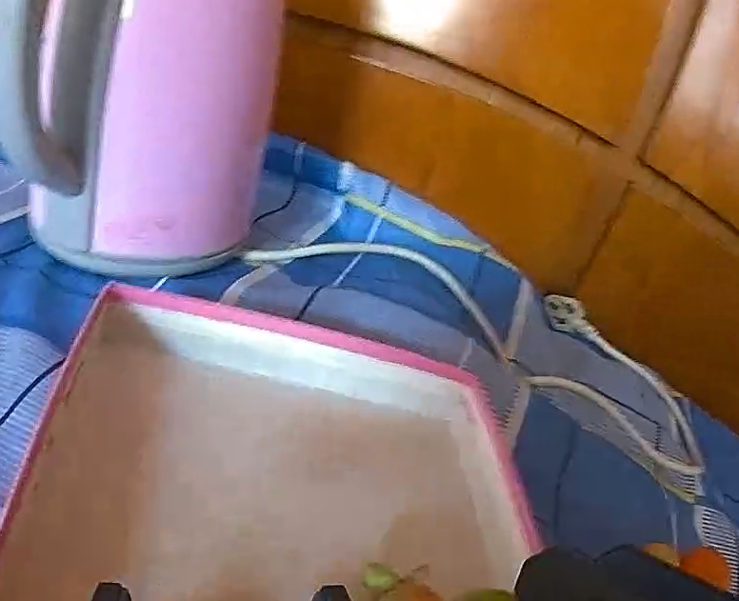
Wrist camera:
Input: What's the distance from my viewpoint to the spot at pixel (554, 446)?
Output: 31.4 centimeters
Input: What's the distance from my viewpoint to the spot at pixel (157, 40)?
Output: 24.9 centimeters
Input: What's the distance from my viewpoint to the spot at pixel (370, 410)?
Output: 27.3 centimeters
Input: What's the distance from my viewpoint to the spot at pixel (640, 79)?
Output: 42.1 centimeters
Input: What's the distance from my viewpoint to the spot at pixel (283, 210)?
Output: 45.5 centimeters
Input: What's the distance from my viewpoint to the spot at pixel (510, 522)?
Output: 22.2 centimeters
